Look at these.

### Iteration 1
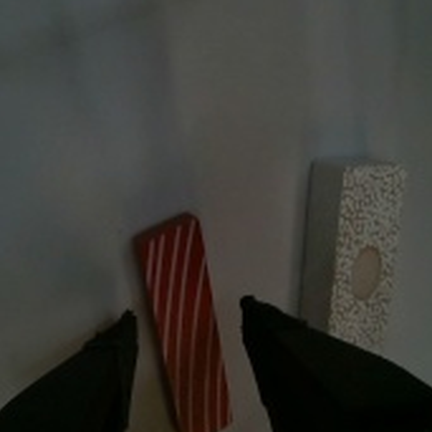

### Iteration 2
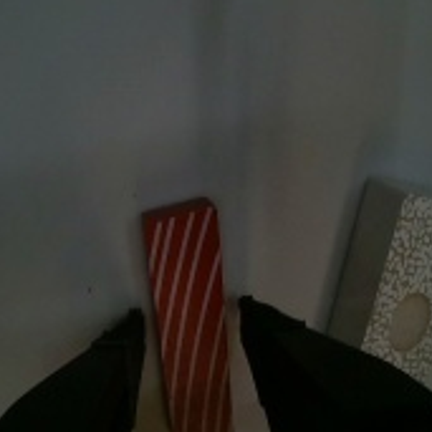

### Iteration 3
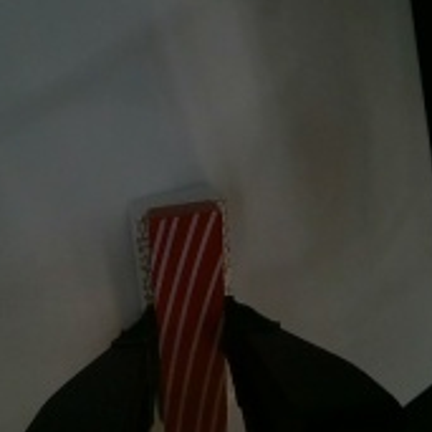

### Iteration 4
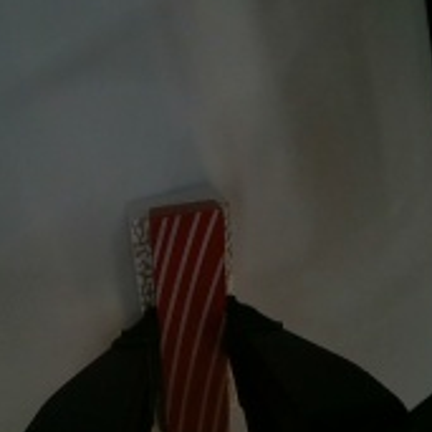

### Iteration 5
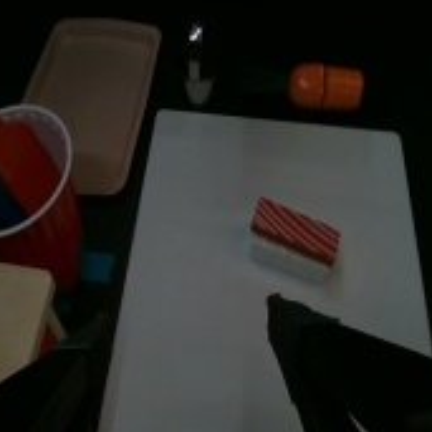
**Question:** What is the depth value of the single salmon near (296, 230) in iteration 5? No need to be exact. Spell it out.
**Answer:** fourteen inches

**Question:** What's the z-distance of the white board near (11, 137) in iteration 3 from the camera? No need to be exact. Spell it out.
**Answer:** six inches

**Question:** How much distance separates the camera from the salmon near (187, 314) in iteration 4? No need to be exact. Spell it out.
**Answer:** six inches

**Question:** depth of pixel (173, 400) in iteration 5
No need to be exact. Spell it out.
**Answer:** twelve inches

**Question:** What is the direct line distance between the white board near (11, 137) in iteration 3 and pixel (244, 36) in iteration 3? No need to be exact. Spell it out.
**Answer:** four inches

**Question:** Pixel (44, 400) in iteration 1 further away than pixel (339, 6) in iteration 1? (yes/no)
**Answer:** no

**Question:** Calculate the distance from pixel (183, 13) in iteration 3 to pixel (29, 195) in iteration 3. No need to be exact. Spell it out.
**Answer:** three inches

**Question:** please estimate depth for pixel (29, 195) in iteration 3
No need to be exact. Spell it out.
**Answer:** six inches

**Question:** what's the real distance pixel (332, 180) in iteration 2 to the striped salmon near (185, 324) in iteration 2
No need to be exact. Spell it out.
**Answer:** three inches

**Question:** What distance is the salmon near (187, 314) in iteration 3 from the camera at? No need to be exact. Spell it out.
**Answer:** six inches

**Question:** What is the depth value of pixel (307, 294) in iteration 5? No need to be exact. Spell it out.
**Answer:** fourteen inches

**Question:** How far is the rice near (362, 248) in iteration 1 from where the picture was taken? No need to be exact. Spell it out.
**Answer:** seven inches

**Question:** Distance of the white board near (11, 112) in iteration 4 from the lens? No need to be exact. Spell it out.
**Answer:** five inches

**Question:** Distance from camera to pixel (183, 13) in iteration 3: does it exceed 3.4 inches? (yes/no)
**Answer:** yes

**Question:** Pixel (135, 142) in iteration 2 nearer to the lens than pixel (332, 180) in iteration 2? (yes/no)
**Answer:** yes

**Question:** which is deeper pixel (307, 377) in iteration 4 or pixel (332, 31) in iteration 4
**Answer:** pixel (332, 31) in iteration 4

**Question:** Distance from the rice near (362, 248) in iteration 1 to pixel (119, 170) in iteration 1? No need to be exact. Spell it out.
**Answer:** four inches

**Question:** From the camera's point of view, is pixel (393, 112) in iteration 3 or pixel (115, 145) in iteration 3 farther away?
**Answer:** pixel (393, 112) in iteration 3

